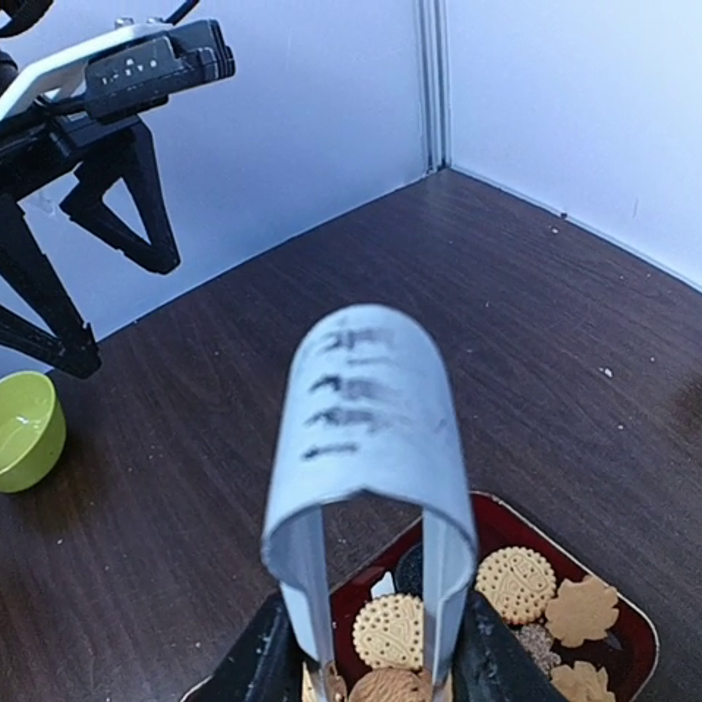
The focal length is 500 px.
Query: Vertically, in the gripper's view, how far is the red tray @ x=627, y=652 from the jaws' center line? Answer in a sentence.
Result: In tool coordinates, the vertical delta from the gripper's pointing axis to the red tray @ x=627, y=652 is 6.2 inches down.
Query: How far do I need to slide sideways to line up with the green bowl @ x=8, y=443? Answer in a sentence.
Result: In the left-right direction, the green bowl @ x=8, y=443 is displaced from the claw by 12.8 inches left.
Query: How far should the hand move laterally to line up with the red tray @ x=627, y=652? Answer in a sentence.
Result: I need to move sideways to line up with the red tray @ x=627, y=652, and the move is 5.6 inches right.
Query: Still short of the green bowl @ x=8, y=443 after the jaws advance 20 inches straight ahead? (Y/N)
Result: N
Query: gripper pushed 2 inches where it points... still short of the red tray @ x=627, y=652? (Y/N)
Result: Y
